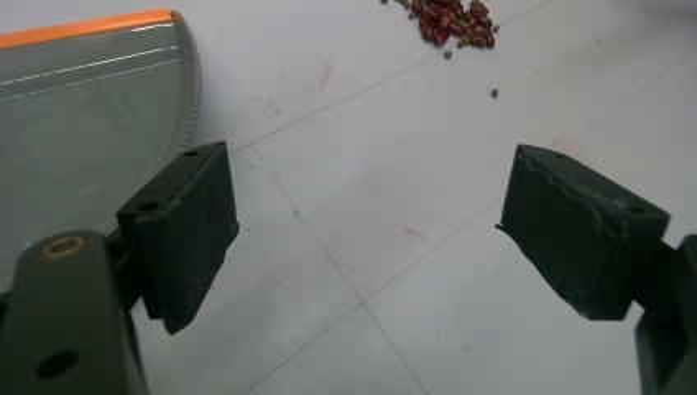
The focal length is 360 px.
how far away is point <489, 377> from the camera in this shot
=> 0.15 m
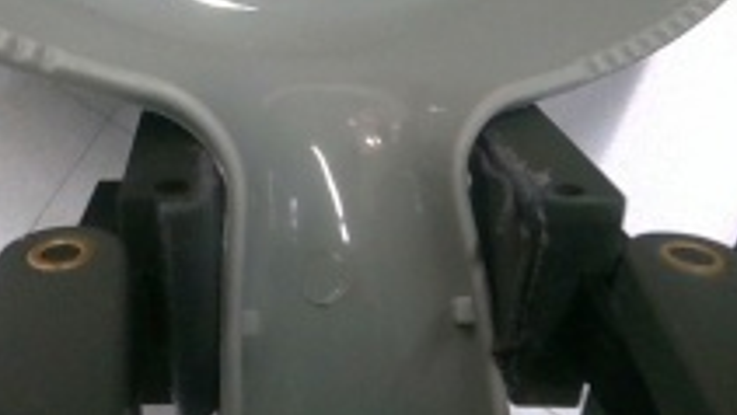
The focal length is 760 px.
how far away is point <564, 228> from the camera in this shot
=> 0.08 m
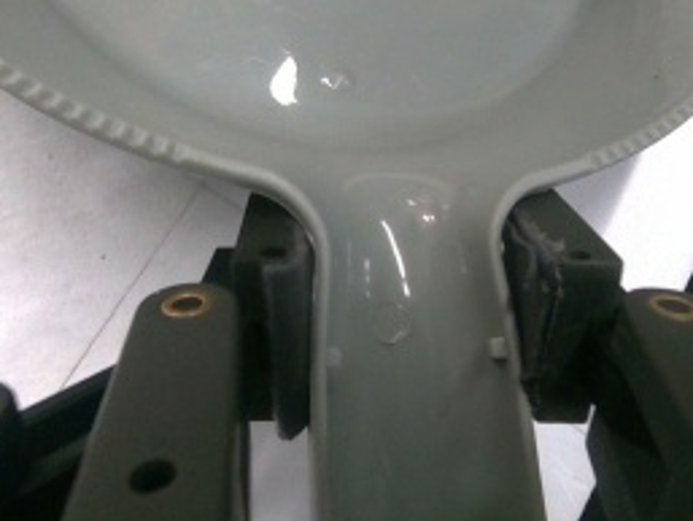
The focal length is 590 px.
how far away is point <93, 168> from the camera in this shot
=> 0.12 m
